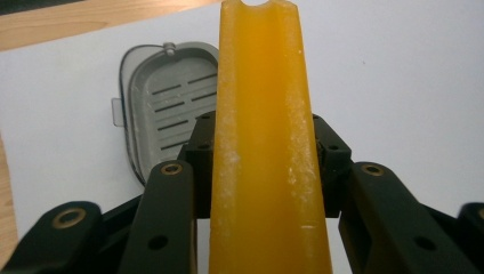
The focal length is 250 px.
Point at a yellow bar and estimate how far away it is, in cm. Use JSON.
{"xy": [267, 236], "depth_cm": 6.7}
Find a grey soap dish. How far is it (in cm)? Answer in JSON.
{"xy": [167, 71], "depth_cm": 21.0}
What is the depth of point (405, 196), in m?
0.065
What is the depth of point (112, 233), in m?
0.067
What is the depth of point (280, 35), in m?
0.093
